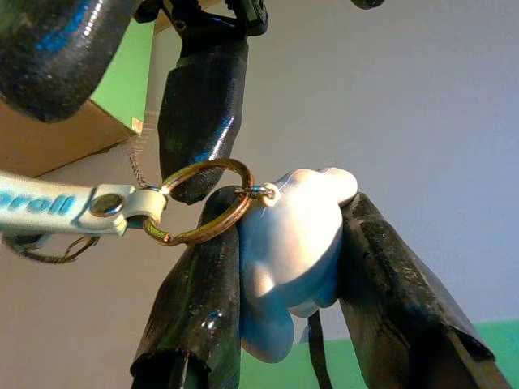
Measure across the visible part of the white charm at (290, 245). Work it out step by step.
Physical size ≈ 4.8 cm
Edges: (269, 362), (305, 170)
Size in pixels = √((305 − 269)² + (362 − 170)²) = 195 px
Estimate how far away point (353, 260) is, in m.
0.072
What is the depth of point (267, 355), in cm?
7.8
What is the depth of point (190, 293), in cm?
6.2
